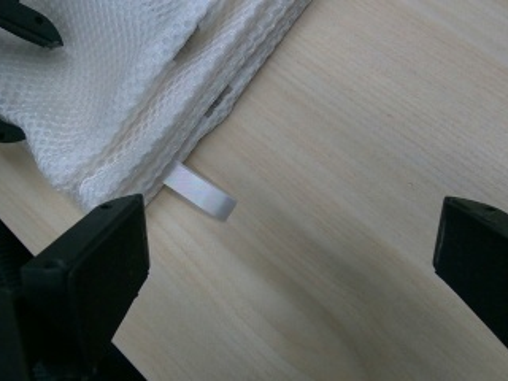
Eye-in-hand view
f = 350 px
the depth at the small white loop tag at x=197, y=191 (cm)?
14.4 cm

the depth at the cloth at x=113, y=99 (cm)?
15.2 cm

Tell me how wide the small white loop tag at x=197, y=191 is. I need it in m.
0.011 m

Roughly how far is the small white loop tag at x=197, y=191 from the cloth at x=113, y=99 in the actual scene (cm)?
5.6 cm

